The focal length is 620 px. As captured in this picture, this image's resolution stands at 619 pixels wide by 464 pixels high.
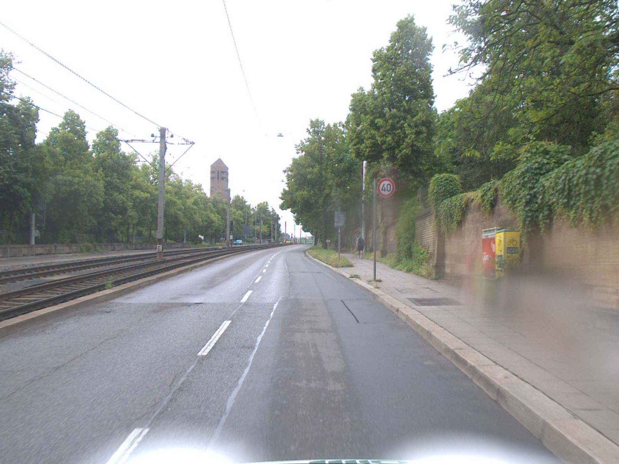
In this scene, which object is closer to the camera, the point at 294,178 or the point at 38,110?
the point at 38,110

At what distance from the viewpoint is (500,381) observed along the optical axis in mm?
6051

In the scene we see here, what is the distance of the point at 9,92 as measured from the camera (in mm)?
39228

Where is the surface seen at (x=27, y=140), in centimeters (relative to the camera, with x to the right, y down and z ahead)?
(-2004, -619, 4497)

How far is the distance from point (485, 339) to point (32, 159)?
46044 mm

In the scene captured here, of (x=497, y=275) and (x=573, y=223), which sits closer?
(x=573, y=223)

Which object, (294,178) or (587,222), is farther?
(294,178)

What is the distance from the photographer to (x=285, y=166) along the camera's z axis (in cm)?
8003

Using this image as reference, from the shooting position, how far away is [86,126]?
197 feet

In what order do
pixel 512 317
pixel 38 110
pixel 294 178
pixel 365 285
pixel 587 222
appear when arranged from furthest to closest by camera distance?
1. pixel 294 178
2. pixel 38 110
3. pixel 365 285
4. pixel 512 317
5. pixel 587 222

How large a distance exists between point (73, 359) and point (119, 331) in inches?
87.7

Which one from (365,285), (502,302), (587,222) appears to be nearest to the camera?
(587,222)

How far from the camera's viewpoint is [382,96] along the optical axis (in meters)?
42.8

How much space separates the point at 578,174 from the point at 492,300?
4017mm

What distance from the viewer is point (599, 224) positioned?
9.02 meters

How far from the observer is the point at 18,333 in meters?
9.48

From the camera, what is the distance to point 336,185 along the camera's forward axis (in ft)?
252

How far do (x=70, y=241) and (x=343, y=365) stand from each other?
57.2 meters

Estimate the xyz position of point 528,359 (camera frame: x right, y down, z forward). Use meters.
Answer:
(2.40, 1.34, 6.80)

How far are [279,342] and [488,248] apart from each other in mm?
6871

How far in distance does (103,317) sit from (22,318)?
58.4 inches

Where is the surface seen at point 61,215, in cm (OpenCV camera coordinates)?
(-2538, -164, 6458)

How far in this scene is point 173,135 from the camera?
3924cm
